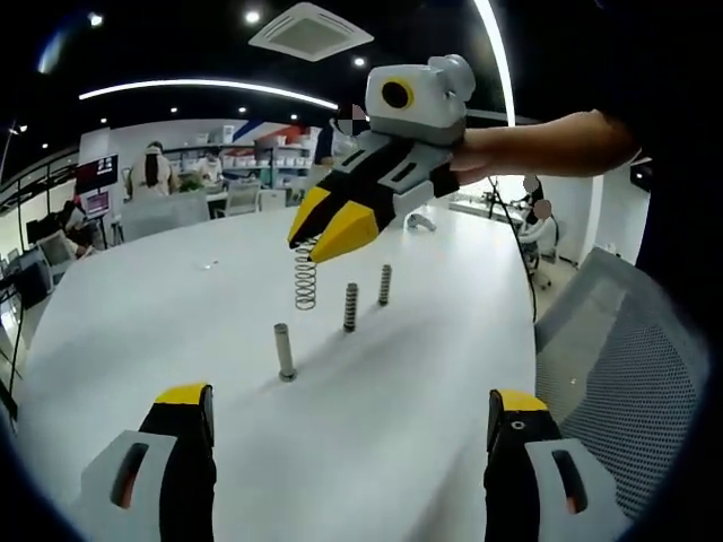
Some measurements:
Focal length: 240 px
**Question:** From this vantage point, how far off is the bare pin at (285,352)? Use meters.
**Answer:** 0.188 m

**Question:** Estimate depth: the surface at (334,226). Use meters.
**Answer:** 0.143 m

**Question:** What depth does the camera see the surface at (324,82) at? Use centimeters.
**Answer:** 329.1 cm

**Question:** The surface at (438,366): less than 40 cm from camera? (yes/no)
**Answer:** Yes

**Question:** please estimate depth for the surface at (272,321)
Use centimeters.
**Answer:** 28.3 cm

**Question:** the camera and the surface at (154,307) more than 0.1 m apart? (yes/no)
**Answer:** Yes

